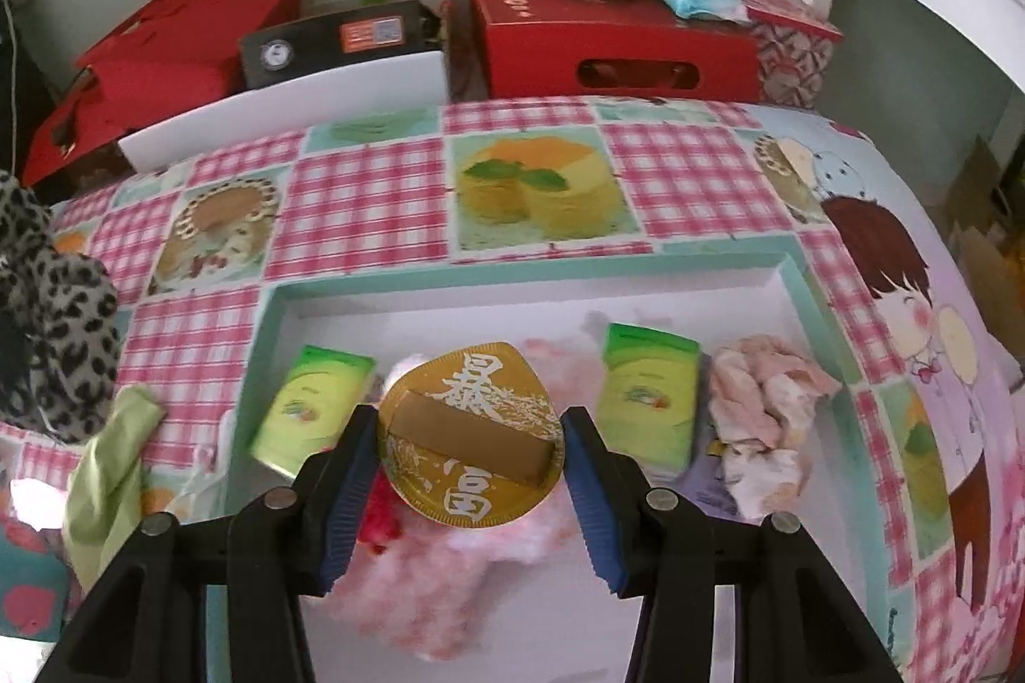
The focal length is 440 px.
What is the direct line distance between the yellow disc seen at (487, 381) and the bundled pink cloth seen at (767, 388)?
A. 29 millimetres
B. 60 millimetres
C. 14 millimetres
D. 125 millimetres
D. 125 millimetres
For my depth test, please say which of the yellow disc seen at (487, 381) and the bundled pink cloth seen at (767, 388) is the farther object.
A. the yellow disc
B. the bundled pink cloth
B. the bundled pink cloth
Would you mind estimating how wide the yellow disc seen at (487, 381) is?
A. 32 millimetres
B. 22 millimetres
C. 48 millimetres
C. 48 millimetres
